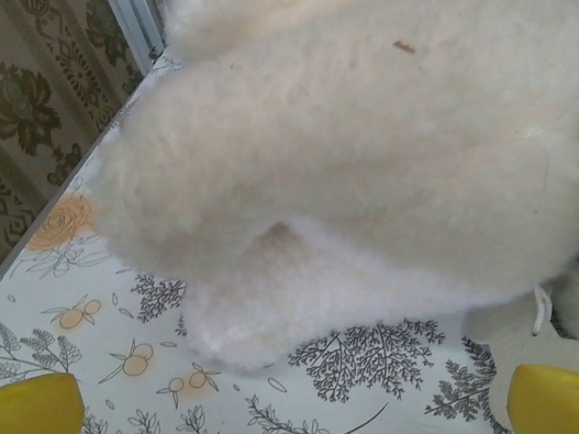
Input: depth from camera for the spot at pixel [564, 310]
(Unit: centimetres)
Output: 13.4cm.
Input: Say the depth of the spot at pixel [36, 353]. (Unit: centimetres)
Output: 19.2cm.
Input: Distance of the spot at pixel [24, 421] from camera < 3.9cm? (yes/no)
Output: No.
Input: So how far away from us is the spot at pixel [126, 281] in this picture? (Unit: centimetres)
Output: 21.2cm.
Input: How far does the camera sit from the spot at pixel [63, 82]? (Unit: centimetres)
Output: 36.9cm.
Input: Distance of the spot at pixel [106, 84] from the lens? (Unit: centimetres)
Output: 42.0cm.
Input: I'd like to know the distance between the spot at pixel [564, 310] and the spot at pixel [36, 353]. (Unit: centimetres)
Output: 21.4cm.
